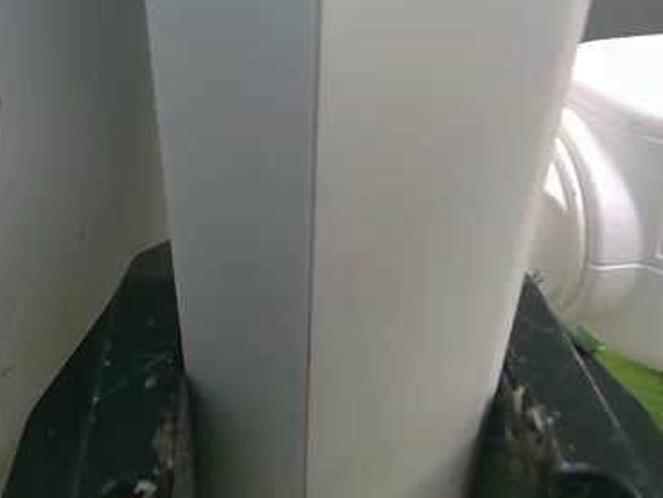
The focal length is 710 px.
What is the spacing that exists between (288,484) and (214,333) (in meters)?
0.016

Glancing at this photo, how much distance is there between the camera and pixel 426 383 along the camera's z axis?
6.3 centimetres

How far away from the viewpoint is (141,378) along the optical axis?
63mm

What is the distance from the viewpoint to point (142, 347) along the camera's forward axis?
0.217 ft

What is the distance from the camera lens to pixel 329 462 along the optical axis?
0.214 ft

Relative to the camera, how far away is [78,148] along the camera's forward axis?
0.080m

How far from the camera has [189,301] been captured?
0.061 meters

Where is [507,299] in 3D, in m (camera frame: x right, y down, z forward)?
(0.015, 0.004, 0.063)

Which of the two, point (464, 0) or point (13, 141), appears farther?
point (13, 141)

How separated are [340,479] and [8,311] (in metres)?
0.047

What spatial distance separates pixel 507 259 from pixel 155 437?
3.3 cm

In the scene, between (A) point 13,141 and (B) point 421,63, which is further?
(A) point 13,141

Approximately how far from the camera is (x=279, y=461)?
0.217ft

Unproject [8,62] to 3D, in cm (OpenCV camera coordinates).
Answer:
(-3.4, -1.9, 7.0)

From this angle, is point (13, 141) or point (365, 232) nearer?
point (365, 232)

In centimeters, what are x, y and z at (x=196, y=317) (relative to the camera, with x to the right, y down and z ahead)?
(-1.2, 0.6, 6.2)

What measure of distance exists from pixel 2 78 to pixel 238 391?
0.041 metres

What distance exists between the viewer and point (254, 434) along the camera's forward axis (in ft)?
0.215

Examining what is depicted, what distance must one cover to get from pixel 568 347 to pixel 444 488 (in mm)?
18

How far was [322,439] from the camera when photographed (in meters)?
0.064
